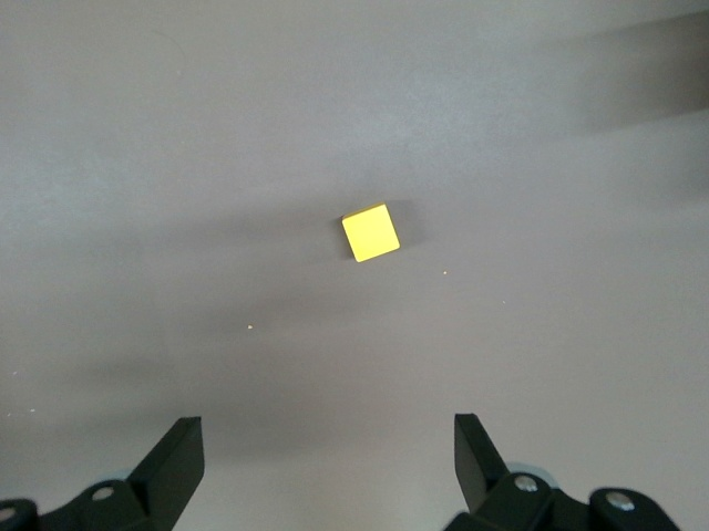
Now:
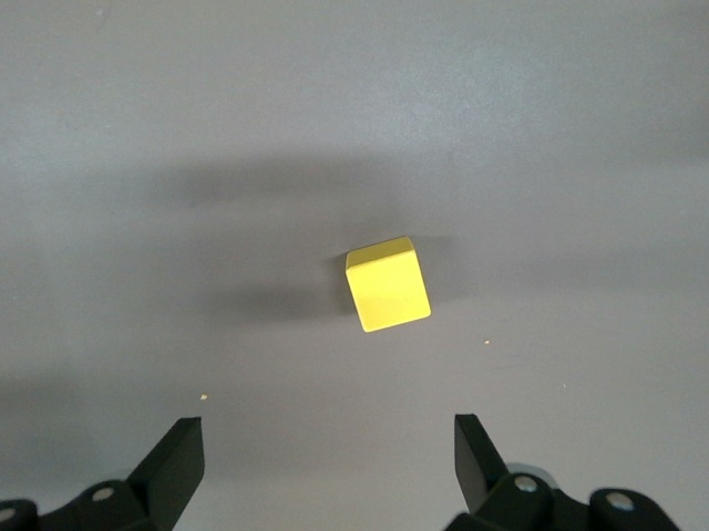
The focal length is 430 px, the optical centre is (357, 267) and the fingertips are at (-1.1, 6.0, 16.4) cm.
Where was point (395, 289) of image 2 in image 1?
[374, 231]
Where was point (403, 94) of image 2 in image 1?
[372, 108]
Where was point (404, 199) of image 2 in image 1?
[378, 176]
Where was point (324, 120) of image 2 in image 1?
[321, 128]
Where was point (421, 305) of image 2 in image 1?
[393, 242]
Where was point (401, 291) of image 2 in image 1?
[379, 232]
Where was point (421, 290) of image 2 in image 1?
[392, 232]
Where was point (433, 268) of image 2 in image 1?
[401, 220]
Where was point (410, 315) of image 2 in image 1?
[386, 249]
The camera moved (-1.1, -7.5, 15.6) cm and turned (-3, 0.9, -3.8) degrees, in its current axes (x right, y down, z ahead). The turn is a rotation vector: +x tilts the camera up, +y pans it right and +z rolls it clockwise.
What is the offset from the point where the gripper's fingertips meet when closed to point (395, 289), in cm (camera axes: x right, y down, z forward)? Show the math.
In image 1: (374, 231)
Lens distortion: small
With the camera's turn undone = (374, 231) rotated by (3, -0.9, 3.8) degrees = (370, 209)
Shift in y = 209 − 289 = -80 px
Pixels from centre = 209 − 267 = -58 px
Depth = (focal length × move down − pixels from centre × move ahead) / shift = (430 × (-7.5) − (-58) × 15.6) / (-80) = (-3225 − (-904.8)) / (-80) = -2320.2 / (-80) = 29.0 cm
Right of the camera = (x − centre x) × depth / focal length = (395 − 357) × 29.0 / 430 = 2.6 cm
Down from the camera = (y − centre y) × depth / focal length = (289 − 267) × 29.0 / 430 = 1.5 cm
From the fingertips = (right, down, depth) − fingertips = (2.6, 1.5, 29.0) − (-1.1, 6.0, 16.4) = (3.7, -4.5, 12.6) cm
Would the fingertips close on that exact spot? no
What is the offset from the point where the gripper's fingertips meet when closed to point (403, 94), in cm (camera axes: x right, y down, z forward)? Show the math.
In image 1: (372, 108)
Lens distortion: small
With the camera's turn undone = (372, 108) rotated by (3, -0.9, 3.8) degrees = (377, 83)
Shift in x = 377 − 403 = -26 px
Pixels from centre = 377 − 357 = 20 px
Depth = (focal length × move right − pixels from centre × move ahead) / shift = (430 × (-1.1) − 20 × 15.6) / (-26) = (-473 − 312) / (-26) = -785 / (-26) = 30.2 cm
Right of the camera = (x − centre x) × depth / focal length = (403 − 357) × 30.2 / 430 = 3.2 cm
Down from the camera = (y − centre y) × depth / focal length = (94 − 267) × 30.2 / 430 = -12.2 cm
From the fingertips = (right, down, depth) − fingertips = (3.2, -12.2, 30.2) − (-1.1, 6.0, 16.4) = (4.3, -18.2, 13.8) cm
Would the fingertips close on that exact spot? no
